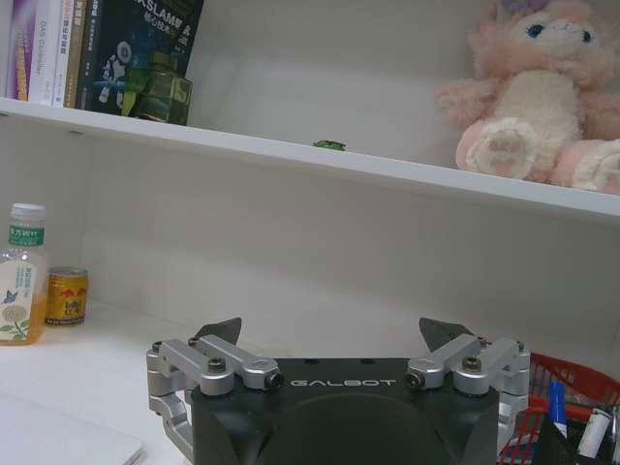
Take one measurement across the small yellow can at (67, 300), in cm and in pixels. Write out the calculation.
Physical size ≈ 9.5 cm
Opposite edges: (66, 325), (69, 267)
Apparent size = √((69 - 66)² + (325 - 267)²) = 58 px
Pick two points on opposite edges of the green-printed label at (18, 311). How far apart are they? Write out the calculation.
Physical size ≈ 11.9 cm
Opposite edges: (18, 260), (18, 340)
Apparent size = 340 - 260 = 80 px
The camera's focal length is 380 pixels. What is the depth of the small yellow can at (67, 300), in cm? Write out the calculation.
Depth = focal length × physical size / apparent size = 380 × 9.5 / 58 = 62.2 cm
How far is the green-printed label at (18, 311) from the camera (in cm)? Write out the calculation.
Depth = focal length × physical size / apparent size = 380 × 11.9 / 80 = 56.5 cm
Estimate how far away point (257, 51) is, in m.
0.665
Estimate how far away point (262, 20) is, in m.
0.659
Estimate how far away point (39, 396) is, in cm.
45.4
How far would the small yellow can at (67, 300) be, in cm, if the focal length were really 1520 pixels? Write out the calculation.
Depth = focal length × physical size / apparent size = 1520 × 9.5 / 58 = 249.0 cm
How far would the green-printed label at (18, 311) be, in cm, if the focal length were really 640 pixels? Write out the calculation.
Depth = focal length × physical size / apparent size = 640 × 11.9 / 80 = 95.2 cm
